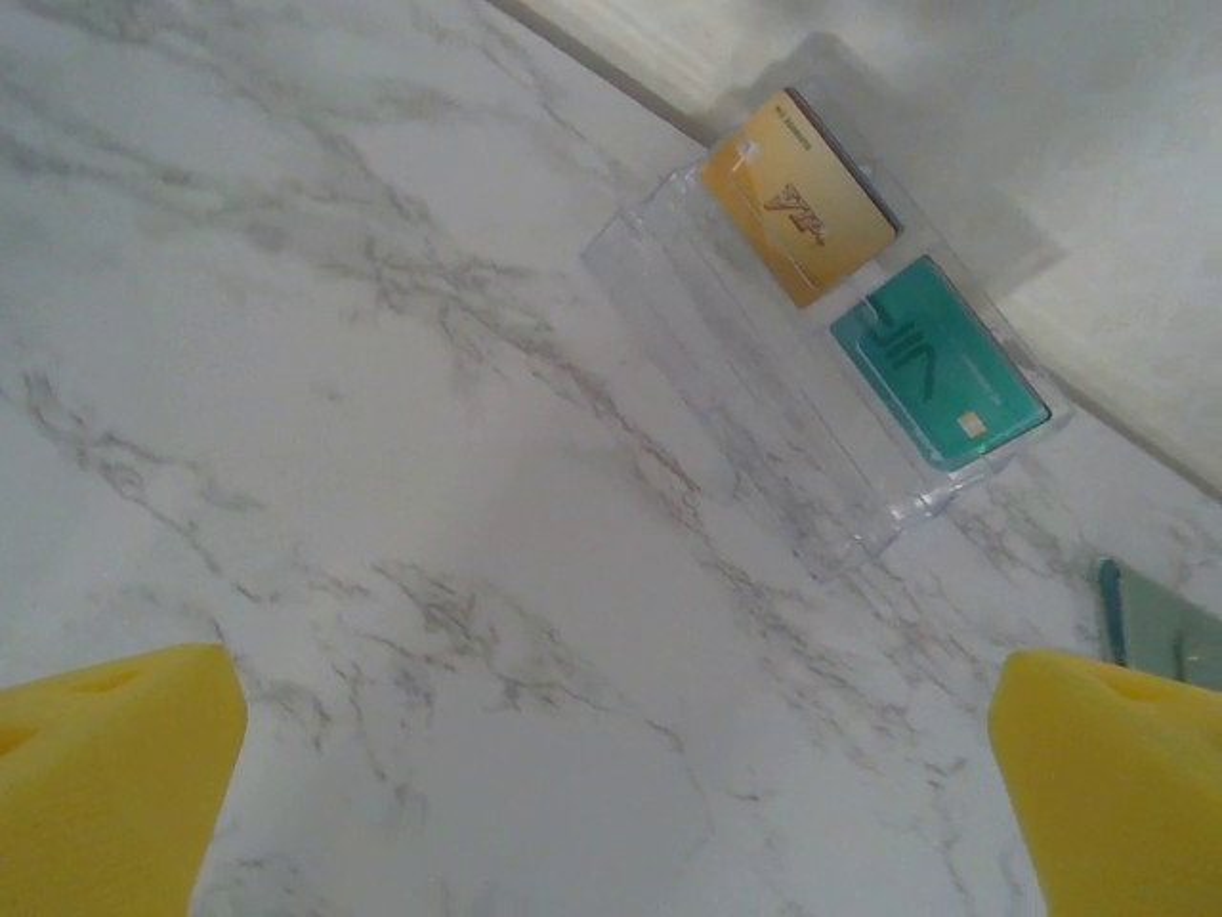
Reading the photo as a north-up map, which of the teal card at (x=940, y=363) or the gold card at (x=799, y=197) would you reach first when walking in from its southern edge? The teal card
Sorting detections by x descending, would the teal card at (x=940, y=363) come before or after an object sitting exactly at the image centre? Before
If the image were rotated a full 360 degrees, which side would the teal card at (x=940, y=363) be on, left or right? Right
